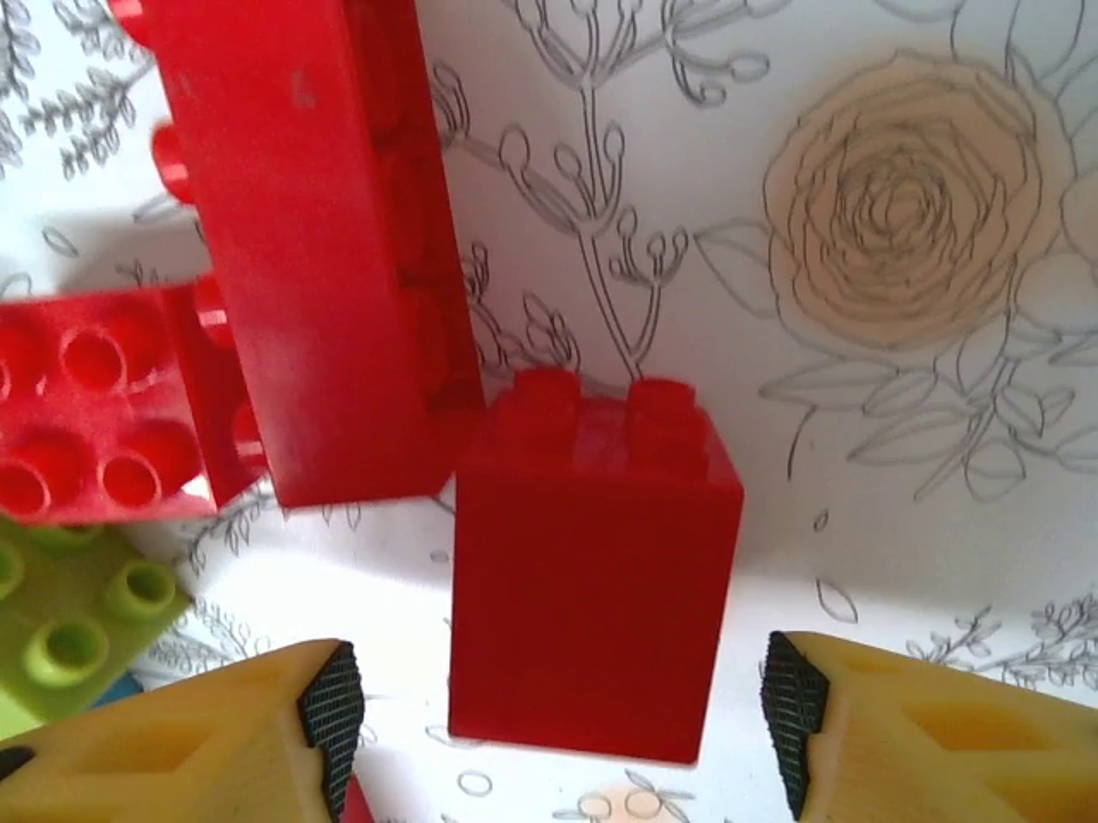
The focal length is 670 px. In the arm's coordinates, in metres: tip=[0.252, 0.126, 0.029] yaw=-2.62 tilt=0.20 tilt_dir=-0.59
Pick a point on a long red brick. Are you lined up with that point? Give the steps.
Long red brick: at (318, 240)
Where the gripper would land: (562, 666)
Offset right in the picture ≈ -0.027 m
Offset up in the picture ≈ 0.058 m
Picture right, in the arm's axes = (cos(yaw), sin(yaw)) = (cos(-2.62), sin(-2.62)) = (-0.867, -0.498)
Picture up, in the arm's axes = (-sin(yaw), cos(yaw)) = (0.498, -0.867)
Move = offset right · picture right + offset up · picture up = -0.027 · (-0.867, -0.498) + 0.058 · (0.498, -0.867) = (0.052, -0.037) m
Goal = tip + move = (0.252, 0.126) + (0.052, -0.037) = (0.304, 0.089) m
Distance to move = √(0.052² + (-0.037)²) = 0.064 m
Lined up (within 0.02 m)? 0.064 ≥ 0.02, so no
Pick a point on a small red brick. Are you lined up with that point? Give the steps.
Small red brick: at (592, 568)
Where the gripper would land: (562, 666)
Offset right in the picture ≈ 0.005 m
Offset up in the picture ≈ 0.023 m
Picture right, in the arm's axes = (cos(yaw), sin(yaw)) = (cos(-2.62), sin(-2.62)) = (-0.867, -0.498)
Picture up, in the arm's axes = (-sin(yaw), cos(yaw)) = (0.498, -0.867)
Move = offset right · picture right + offset up · picture up = 0.005 · (-0.867, -0.498) + 0.023 · (0.498, -0.867) = (0.007, -0.022) m
Goal = tip + move = (0.252, 0.126) + (0.007, -0.022) = (0.259, 0.104) m
Distance to move = √(0.007² + (-0.022)²) = 0.023 m
Lined up (within 0.02 m)? 0.023 ≥ 0.02, so no
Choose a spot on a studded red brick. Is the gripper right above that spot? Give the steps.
Studded red brick: at (95, 403)
Where the gripper would land: (562, 666)
Offset right in the picture ≈ -0.060 m
Offset up in the picture ≈ 0.039 m
Picture right, in the arm's axes = (cos(yaw), sin(yaw)) = (cos(-2.62), sin(-2.62)) = (-0.867, -0.498)
Picture up, in the arm's axes = (-sin(yaw), cos(yaw)) = (0.498, -0.867)
Move = offset right · picture right + offset up · picture up = -0.060 · (-0.867, -0.498) + 0.039 · (0.498, -0.867) = (0.071, -0.004) m
Goal = tip + move = (0.252, 0.126) + (0.071, -0.004) = (0.323, 0.122) m
Distance to move = √(0.071² + (-0.004)²) = 0.071 m
Lined up (within 0.02 m)? 0.071 ≥ 0.02, so no
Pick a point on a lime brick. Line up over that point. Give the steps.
Lime brick: at (69, 619)
Where the gripper would land: (562, 666)
Offset right in the picture ≈ -0.072 m
Offset up in the picture ≈ 0.006 m
Picture right, in the arm's axes = (cos(yaw), sin(yaw)) = (cos(-2.62), sin(-2.62)) = (-0.867, -0.498)
Picture up, in the arm's axes = (-sin(yaw), cos(yaw)) = (0.498, -0.867)
Move = offset right · picture right + offset up · picture up = -0.072 · (-0.867, -0.498) + 0.006 · (0.498, -0.867) = (0.065, 0.031) m
Goal = tip + move = (0.252, 0.126) + (0.065, 0.031) = (0.317, 0.157) m
Distance to move = √(0.065² + 0.031²) = 0.072 m
Lined up before the move (within 0.02 m)? 0.072 ≥ 0.02, so no
